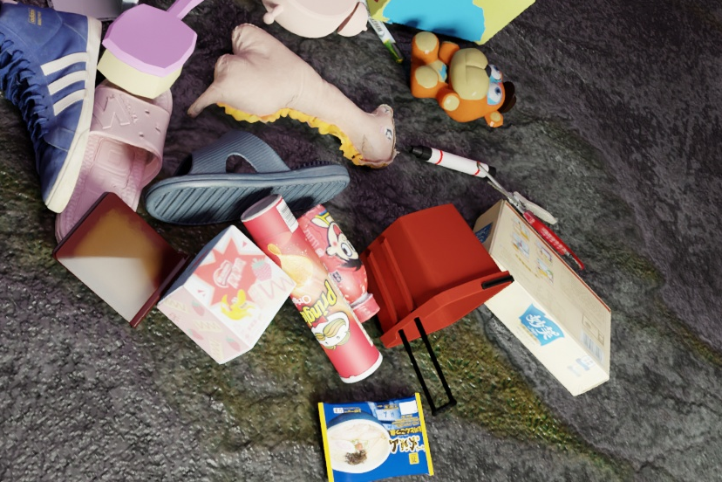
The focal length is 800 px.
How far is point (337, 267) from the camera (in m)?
0.882
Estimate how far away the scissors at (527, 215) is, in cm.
106.7
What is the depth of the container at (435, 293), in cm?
90.0
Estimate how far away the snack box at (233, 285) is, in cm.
82.8
